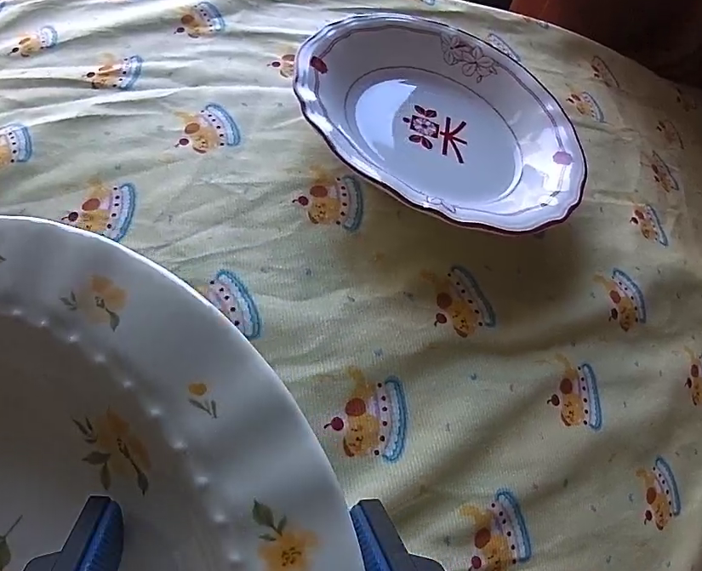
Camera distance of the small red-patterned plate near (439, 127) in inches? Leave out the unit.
12.4
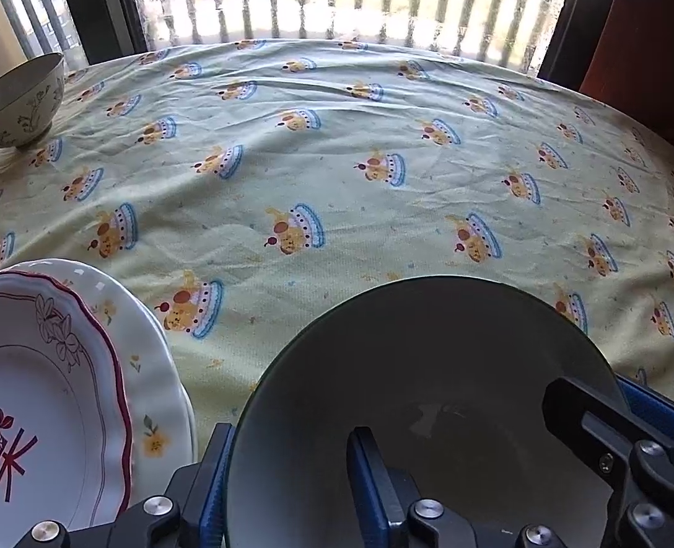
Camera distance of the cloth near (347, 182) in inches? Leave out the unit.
10.2
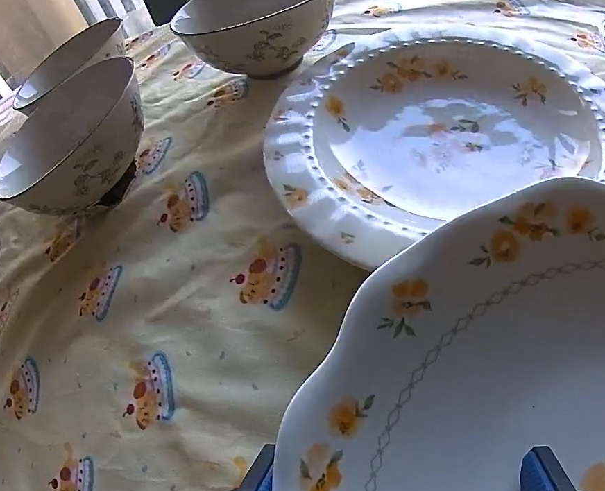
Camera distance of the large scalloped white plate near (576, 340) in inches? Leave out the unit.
4.6
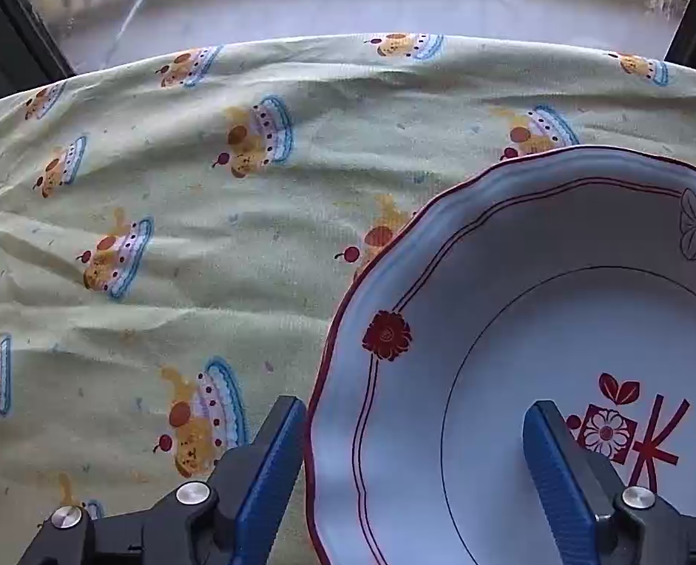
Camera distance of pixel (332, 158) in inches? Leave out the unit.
6.8
